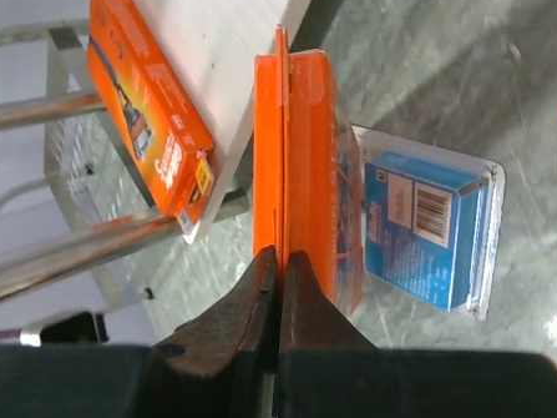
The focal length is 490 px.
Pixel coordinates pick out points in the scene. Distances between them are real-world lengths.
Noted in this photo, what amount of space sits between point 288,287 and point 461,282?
0.659ft

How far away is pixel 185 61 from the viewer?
1.196 feet

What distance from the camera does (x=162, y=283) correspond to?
2.648 ft

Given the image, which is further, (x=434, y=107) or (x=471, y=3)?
(x=434, y=107)

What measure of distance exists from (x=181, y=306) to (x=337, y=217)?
648 millimetres

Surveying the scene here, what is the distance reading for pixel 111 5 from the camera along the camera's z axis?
15.60 inches

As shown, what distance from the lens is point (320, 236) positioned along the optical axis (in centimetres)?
14.2

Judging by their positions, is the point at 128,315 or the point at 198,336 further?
the point at 128,315

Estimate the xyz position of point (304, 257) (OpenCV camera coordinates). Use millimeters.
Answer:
(7, 13, 136)

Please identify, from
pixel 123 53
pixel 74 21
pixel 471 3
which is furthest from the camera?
pixel 74 21

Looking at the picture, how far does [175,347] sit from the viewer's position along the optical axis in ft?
0.25

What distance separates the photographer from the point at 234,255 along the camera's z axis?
1.805 ft

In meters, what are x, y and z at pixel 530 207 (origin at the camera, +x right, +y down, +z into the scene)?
(0.132, -0.001, 0.249)

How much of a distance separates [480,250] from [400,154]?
7.6 cm

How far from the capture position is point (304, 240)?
141 mm

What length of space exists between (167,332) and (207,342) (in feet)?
2.74

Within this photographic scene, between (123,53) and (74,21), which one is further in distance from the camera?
(74,21)

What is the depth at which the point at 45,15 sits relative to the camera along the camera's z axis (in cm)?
63.9

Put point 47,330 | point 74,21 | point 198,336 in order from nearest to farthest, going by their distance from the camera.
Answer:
point 198,336 < point 47,330 < point 74,21

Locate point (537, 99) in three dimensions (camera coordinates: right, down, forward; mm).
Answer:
(125, -53, 228)

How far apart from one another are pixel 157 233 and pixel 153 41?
16.3cm

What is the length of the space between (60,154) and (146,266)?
24.6cm

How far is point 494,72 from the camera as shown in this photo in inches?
9.53
